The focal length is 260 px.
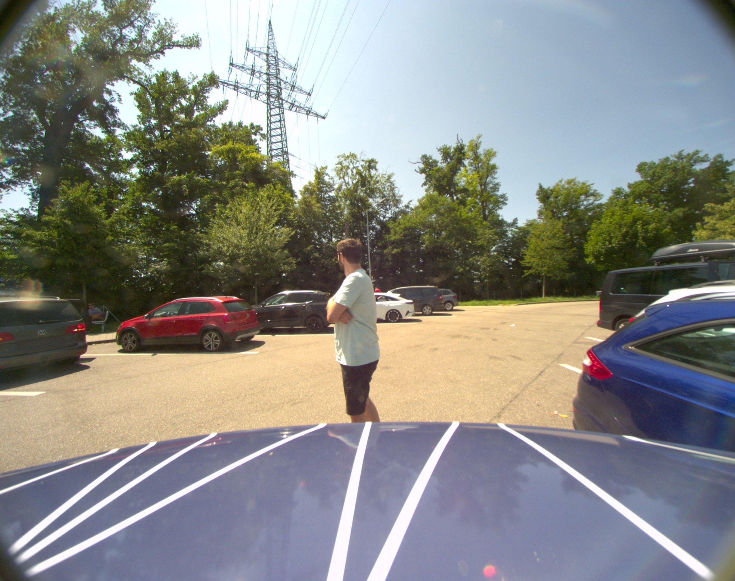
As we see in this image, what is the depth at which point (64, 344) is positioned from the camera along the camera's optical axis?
5504mm

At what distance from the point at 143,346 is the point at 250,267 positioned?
9661mm

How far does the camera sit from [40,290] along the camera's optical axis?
51.6 feet

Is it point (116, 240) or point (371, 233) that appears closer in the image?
point (116, 240)

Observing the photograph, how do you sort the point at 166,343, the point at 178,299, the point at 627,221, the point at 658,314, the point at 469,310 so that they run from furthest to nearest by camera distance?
1. the point at 627,221
2. the point at 178,299
3. the point at 469,310
4. the point at 166,343
5. the point at 658,314

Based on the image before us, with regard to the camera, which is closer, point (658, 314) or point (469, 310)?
point (658, 314)

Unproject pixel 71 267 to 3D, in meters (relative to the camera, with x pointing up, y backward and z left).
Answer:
(1.12, -11.21, 12.91)

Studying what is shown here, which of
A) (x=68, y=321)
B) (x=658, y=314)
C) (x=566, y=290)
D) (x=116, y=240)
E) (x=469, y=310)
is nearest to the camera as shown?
(x=658, y=314)

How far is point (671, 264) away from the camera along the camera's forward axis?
232 inches

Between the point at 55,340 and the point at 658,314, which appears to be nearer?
the point at 658,314

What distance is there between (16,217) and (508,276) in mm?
46412

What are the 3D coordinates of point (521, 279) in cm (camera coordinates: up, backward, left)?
(188, -3433, -2030)

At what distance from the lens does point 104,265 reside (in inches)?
479

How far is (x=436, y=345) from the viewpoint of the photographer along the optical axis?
7490 mm

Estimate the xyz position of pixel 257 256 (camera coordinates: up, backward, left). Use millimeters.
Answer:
(2258, -16039, 6915)

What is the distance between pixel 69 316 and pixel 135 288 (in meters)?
16.8

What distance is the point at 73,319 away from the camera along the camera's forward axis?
5813mm

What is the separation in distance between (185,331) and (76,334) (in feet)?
6.55

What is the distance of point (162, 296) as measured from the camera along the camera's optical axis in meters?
19.6

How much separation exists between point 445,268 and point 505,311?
1120 cm

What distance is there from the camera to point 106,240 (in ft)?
39.8

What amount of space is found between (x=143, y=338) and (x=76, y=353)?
1.40m

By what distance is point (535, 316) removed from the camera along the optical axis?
546 inches
